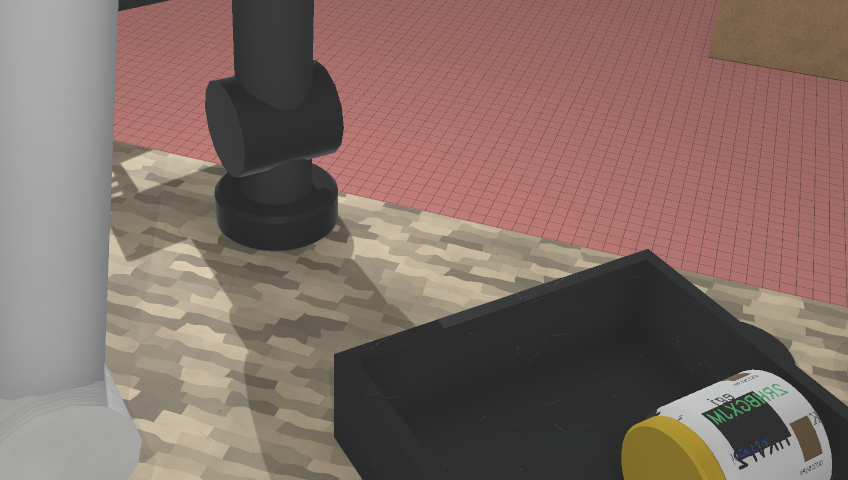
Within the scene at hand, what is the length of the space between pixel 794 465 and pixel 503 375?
21.3 centimetres

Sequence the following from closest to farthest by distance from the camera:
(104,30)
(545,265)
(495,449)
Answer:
(104,30) → (495,449) → (545,265)

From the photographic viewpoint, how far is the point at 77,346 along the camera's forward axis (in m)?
0.446

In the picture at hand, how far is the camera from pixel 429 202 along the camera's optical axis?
2.485 meters

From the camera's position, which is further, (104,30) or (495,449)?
(495,449)

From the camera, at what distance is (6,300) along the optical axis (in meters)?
0.424

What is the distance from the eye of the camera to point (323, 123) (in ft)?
2.641

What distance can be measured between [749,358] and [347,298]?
310 mm

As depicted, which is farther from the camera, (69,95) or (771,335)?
(771,335)

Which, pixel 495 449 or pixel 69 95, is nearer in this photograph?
pixel 69 95

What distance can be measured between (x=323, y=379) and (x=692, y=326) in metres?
0.266

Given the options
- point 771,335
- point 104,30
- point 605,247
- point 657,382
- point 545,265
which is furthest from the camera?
point 605,247

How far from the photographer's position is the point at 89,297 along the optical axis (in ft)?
1.438

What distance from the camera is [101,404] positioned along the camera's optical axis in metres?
0.456

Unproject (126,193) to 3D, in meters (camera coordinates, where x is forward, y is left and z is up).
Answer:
(0.903, 0.271, 0.042)

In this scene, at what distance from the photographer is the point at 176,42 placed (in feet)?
10.460

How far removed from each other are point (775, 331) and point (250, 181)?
0.444 meters

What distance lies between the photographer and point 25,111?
37.9cm

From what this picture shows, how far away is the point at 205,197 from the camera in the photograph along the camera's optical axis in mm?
904

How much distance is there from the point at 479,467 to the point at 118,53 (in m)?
2.742

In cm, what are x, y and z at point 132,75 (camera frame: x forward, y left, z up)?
(297.9, 87.6, 49.5)

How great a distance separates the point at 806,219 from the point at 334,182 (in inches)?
76.54

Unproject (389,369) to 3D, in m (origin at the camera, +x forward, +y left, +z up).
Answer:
(0.645, 0.022, -0.084)
